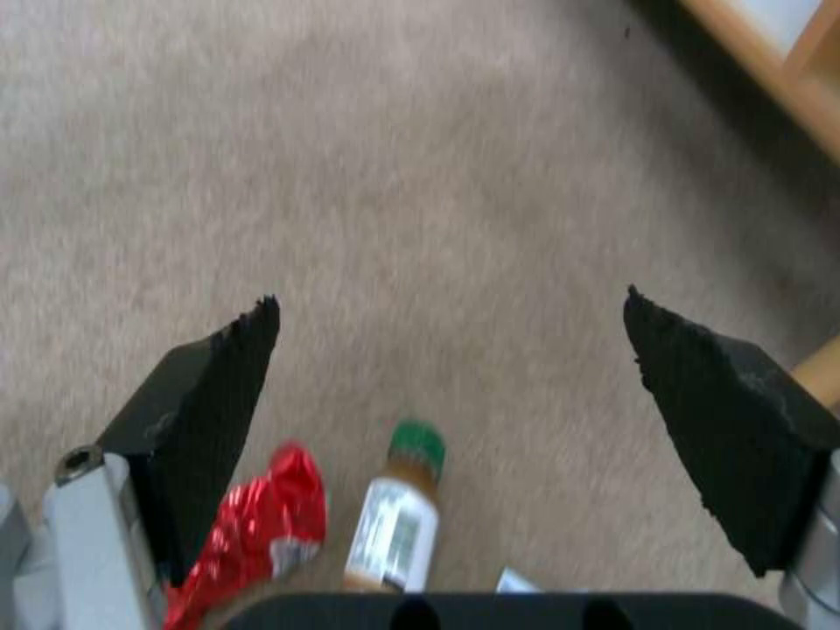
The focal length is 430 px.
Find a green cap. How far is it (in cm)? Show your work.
Pixel: (416, 438)
Endpoints: (395, 431), (444, 458)
Span in the image = √((444 − 395)² + (458 − 431)²) = 56 px
Real span ≈ 3.7 cm
Distance from the camera = focal length × real span / span in the image = 430 × 3.7 / 56 = 28.4 cm
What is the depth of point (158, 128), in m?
0.462
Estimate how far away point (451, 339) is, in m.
0.385
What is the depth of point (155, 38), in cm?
52.6
